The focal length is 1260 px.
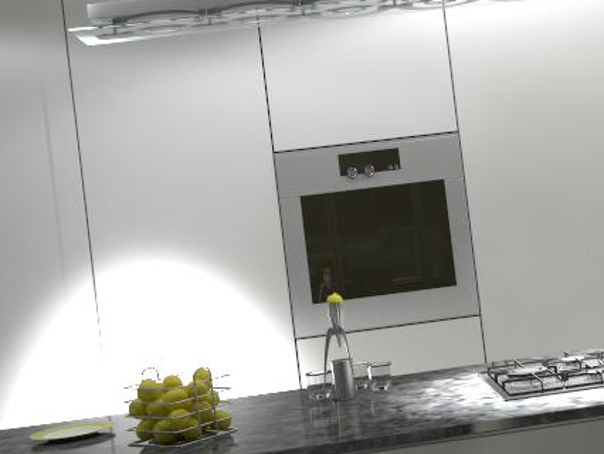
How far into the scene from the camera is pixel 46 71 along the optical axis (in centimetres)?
473

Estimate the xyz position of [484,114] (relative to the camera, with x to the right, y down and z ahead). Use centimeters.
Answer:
(69, -43, 472)

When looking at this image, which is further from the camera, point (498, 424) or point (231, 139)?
point (231, 139)

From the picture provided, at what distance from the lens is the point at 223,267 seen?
4.74 metres

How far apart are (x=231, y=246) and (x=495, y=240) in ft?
3.24

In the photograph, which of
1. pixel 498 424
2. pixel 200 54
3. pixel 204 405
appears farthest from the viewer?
pixel 200 54

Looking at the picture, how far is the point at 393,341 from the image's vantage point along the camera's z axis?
15.6 feet

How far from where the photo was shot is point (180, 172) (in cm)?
474

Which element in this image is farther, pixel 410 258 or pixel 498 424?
pixel 410 258

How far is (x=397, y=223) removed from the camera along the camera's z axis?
473 cm

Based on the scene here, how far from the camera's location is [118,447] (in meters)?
3.18

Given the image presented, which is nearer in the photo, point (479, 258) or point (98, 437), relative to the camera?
point (98, 437)

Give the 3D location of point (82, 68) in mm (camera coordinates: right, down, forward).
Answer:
(-798, -584, 4734)

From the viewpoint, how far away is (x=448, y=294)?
15.5 ft

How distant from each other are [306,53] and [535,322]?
1.34m

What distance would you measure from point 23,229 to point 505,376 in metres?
2.11

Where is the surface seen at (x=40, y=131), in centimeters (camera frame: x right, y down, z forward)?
(-95, -35, 474)

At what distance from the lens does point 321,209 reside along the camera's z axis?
4.73 m

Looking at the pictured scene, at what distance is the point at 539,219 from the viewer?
4.73m

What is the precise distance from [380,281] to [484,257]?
0.40 meters

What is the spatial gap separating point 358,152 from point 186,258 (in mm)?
744

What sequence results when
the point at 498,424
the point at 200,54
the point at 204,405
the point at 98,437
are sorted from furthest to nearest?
the point at 200,54
the point at 98,437
the point at 204,405
the point at 498,424

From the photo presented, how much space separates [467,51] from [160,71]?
1145 millimetres
